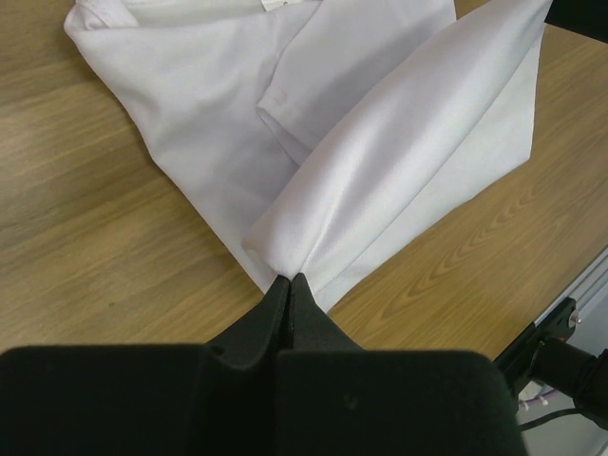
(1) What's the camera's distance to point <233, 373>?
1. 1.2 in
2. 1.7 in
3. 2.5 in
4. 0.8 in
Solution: 2. 1.7 in
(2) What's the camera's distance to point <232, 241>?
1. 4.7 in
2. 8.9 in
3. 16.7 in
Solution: 2. 8.9 in
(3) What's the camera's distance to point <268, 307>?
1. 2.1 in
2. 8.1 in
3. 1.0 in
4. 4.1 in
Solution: 4. 4.1 in
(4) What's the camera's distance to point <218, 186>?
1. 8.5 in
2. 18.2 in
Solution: 1. 8.5 in
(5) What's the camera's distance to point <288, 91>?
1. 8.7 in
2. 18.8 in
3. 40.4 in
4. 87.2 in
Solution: 1. 8.7 in
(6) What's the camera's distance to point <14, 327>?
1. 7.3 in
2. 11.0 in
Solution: 1. 7.3 in
